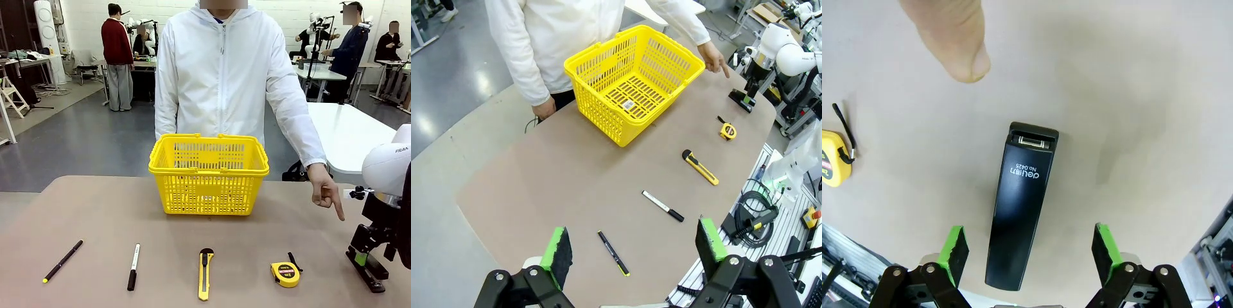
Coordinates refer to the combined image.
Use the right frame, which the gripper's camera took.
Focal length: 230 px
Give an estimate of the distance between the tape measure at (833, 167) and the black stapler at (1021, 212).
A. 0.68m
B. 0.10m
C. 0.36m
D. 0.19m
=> D
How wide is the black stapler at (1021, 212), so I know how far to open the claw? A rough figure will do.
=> 0.03m.
